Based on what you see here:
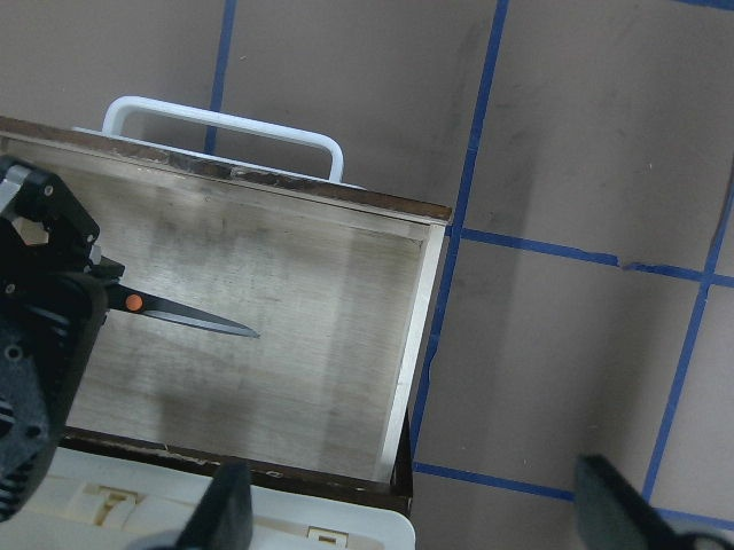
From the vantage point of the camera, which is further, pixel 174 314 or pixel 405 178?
pixel 405 178

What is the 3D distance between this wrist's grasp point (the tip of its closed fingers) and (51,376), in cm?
12.7

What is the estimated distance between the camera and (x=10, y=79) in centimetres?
50.2

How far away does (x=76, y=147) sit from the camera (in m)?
0.335

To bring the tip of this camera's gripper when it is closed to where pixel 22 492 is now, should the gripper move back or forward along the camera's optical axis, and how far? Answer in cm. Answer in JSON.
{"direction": "forward", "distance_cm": 5.6}

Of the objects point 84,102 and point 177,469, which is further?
point 84,102

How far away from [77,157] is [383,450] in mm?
291

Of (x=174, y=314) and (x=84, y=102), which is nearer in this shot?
(x=174, y=314)

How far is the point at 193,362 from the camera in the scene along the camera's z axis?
0.400 m

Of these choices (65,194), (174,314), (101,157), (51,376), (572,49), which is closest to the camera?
(51,376)

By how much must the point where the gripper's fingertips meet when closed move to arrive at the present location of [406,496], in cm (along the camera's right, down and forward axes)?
(1.1, 7.8, 16.8)

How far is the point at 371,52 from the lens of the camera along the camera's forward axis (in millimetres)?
482

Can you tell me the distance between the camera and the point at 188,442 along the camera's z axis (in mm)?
402

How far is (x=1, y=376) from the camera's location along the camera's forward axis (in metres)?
0.183

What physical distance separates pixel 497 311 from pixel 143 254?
0.315 metres

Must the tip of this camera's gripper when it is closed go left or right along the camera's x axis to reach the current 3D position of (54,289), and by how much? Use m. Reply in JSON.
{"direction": "left", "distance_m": 0.124}

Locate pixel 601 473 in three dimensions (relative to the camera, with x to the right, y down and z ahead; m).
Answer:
(0.057, 0.048, 0.131)

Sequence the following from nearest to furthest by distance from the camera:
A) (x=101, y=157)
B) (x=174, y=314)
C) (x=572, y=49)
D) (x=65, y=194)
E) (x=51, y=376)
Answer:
(x=51, y=376) < (x=65, y=194) < (x=174, y=314) < (x=101, y=157) < (x=572, y=49)

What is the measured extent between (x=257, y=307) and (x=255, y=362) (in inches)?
1.63

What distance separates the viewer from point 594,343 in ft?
1.667

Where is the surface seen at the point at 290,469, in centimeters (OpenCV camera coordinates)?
(-4.8, 11.9, 33.1)

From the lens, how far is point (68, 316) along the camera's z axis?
0.185 metres

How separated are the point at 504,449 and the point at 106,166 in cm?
43.1

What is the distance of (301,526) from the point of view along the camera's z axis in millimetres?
311

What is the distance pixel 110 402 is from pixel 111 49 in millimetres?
323

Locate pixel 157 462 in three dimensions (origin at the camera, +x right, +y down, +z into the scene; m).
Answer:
(-0.127, 0.112, 0.321)

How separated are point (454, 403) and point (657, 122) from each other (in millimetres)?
320
